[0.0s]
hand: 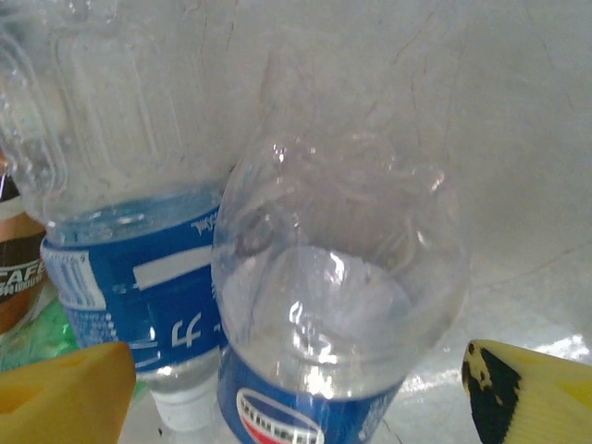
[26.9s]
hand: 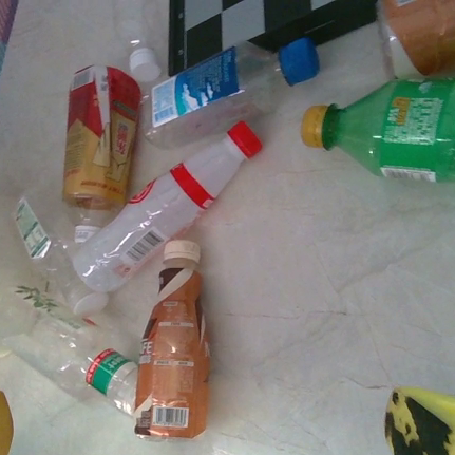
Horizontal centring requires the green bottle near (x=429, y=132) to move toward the left.
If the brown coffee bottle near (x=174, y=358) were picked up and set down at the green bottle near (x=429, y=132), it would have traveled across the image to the right.
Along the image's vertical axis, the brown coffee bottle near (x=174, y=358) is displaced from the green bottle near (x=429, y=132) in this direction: down.
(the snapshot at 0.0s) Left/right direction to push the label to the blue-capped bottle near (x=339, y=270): right.
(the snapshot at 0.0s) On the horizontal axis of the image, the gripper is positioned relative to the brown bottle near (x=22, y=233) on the right.
